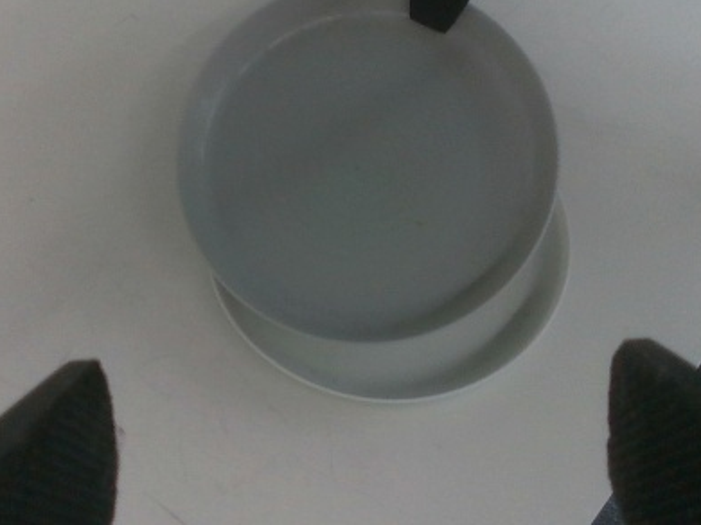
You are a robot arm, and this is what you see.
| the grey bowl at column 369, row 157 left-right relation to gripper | right |
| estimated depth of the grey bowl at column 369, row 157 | 0.419 m |
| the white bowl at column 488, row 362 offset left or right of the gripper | right: 0.066 m |
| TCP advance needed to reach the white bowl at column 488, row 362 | 0.232 m |
